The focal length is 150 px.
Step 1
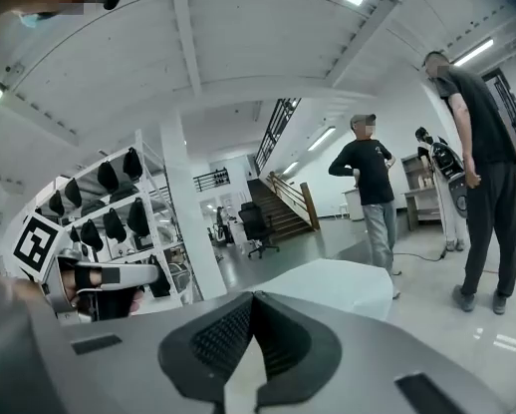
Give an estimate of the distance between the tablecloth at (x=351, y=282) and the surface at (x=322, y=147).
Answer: 474 cm
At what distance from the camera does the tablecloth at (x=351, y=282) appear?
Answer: 53 cm
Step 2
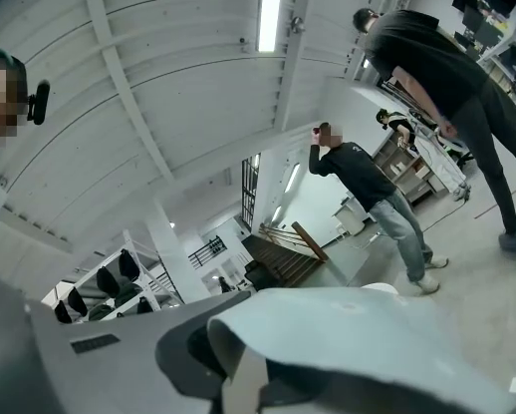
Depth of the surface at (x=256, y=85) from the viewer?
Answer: 183 cm
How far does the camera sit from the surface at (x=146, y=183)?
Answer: 185 cm
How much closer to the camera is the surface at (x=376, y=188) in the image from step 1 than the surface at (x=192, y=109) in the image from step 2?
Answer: 41 cm
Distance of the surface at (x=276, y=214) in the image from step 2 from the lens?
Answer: 589 cm
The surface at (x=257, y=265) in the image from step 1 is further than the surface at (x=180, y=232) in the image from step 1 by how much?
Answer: 102 cm
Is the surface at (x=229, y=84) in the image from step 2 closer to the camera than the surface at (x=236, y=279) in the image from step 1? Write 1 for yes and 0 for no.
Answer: 1
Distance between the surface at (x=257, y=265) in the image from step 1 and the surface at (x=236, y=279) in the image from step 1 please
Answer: 55 cm
